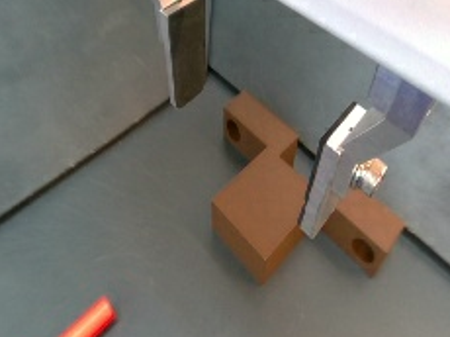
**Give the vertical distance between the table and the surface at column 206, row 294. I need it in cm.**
0.0 centimeters

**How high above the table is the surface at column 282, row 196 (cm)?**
3.0 centimeters

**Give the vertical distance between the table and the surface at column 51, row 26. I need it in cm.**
7.9 centimeters

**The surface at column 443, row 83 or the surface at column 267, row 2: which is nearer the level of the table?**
the surface at column 267, row 2

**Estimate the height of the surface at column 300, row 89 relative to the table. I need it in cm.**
3.1 centimeters

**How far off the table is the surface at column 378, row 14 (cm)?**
19.2 centimeters

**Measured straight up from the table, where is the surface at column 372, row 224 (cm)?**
3.0 centimeters

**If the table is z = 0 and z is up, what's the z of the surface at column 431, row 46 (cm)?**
19.2 centimeters

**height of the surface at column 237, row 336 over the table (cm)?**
0.0 centimeters

